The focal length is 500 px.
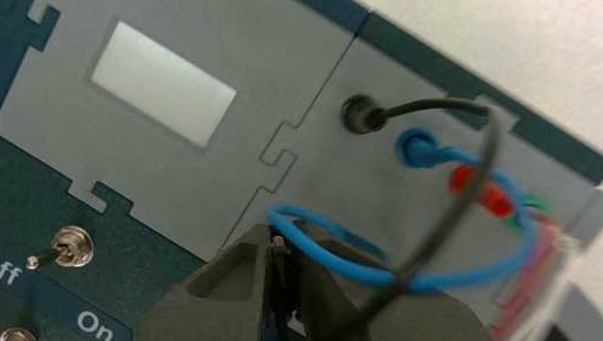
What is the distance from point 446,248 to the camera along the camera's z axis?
0.191 m

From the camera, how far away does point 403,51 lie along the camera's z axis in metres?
0.175

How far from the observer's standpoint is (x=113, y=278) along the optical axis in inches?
7.62

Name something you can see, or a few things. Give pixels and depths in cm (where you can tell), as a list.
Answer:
- red-plugged lead (497,201): 18.5 cm
- black wire (450,210)
- blue lead (462,275)
- socket (362,113): 17.6 cm

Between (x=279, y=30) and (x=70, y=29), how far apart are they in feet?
0.252

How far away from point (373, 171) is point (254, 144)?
0.045 meters

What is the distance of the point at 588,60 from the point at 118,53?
0.546 feet

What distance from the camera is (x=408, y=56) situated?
17.6 centimetres

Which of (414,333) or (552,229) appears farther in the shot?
(552,229)

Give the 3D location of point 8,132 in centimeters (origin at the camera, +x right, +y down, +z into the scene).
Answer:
(-11.3, -1.5, 18.0)

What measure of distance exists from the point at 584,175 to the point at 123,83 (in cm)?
16.9

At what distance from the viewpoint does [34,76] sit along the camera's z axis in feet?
0.577

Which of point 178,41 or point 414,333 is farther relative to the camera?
point 178,41

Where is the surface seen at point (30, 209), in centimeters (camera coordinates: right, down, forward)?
(-10.7, 1.6, 18.7)

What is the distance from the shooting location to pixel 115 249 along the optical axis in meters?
0.191

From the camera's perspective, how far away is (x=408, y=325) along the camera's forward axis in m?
0.081

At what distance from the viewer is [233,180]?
0.185 meters

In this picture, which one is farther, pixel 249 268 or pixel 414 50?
pixel 414 50
